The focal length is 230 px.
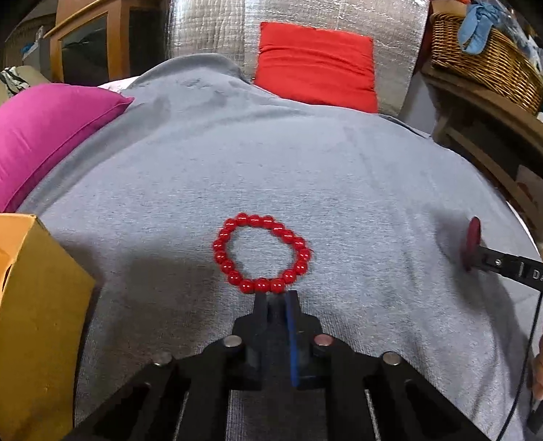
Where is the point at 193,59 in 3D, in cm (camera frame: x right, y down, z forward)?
(-18.0, -38.3, 40.4)

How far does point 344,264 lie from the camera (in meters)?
0.141

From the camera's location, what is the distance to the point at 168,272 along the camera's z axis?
13.0 centimetres

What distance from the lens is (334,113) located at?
0.418 metres

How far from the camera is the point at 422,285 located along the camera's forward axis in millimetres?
129

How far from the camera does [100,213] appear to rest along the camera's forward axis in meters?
0.161

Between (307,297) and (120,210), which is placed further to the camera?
(120,210)

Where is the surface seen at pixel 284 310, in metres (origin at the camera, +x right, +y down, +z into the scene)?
(0.007, 0.045, 0.105)

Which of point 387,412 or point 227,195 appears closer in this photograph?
point 387,412

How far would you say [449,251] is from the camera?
0.510ft

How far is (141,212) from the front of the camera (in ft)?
0.541

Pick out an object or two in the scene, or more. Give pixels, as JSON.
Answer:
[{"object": "bead bracelet", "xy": [262, 254]}]

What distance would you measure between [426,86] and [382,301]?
41.39 inches

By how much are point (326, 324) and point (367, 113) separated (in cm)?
55.7

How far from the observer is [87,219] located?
154mm

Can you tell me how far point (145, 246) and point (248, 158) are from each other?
5.46 inches

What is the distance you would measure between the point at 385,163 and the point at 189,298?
27.2cm

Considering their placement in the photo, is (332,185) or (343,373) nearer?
(343,373)
